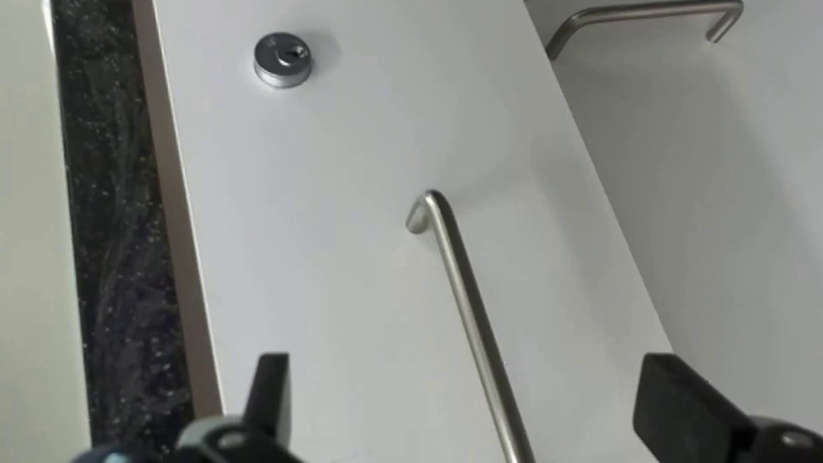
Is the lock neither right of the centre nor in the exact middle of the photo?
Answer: Yes.
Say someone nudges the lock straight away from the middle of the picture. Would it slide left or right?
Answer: Left.
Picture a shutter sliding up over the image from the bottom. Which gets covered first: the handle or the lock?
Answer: The handle.
